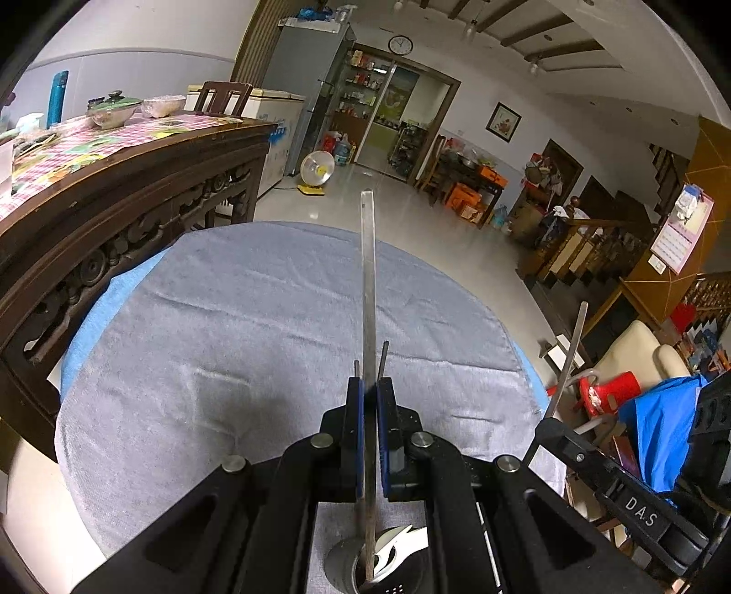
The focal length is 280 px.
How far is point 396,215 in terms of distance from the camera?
281.3 centimetres

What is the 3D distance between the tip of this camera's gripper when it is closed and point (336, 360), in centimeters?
27.5

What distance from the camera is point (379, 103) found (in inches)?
137.74

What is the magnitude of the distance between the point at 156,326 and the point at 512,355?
68.6cm

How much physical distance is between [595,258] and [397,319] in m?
3.38

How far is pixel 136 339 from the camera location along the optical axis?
0.938 ft

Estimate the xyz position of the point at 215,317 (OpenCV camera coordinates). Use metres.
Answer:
(-0.218, 0.006, 0.370)

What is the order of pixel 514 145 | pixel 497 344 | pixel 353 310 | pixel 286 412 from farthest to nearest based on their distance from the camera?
pixel 514 145 → pixel 497 344 → pixel 353 310 → pixel 286 412

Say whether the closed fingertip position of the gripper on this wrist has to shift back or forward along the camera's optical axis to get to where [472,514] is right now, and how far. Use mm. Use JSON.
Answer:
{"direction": "back", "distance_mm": 81}

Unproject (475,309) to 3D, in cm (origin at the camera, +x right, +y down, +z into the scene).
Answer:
(27.7, -1.1, 66.4)

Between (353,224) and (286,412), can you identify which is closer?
(286,412)

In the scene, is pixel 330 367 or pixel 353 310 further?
pixel 353 310

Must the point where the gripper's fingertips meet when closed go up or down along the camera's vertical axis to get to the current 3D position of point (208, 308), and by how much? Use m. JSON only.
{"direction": "up", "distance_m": 0.042}

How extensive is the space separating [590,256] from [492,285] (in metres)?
1.54

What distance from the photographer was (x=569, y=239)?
242.1 centimetres

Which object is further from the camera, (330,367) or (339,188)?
(339,188)

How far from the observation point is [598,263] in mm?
2451

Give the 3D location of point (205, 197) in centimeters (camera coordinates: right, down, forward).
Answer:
(-38.6, -28.2, 56.1)

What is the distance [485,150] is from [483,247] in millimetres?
1948

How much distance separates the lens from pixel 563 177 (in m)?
3.65

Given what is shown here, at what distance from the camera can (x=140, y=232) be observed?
14.04 inches

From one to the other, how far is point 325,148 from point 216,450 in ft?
13.39

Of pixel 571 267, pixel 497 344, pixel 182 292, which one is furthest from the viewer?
pixel 571 267

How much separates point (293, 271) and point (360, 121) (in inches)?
167.69

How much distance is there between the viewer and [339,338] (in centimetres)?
43.2

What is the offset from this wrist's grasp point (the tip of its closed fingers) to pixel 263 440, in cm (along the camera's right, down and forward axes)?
(-11.3, 10.7, 14.7)

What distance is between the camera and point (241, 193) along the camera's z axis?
77.0cm
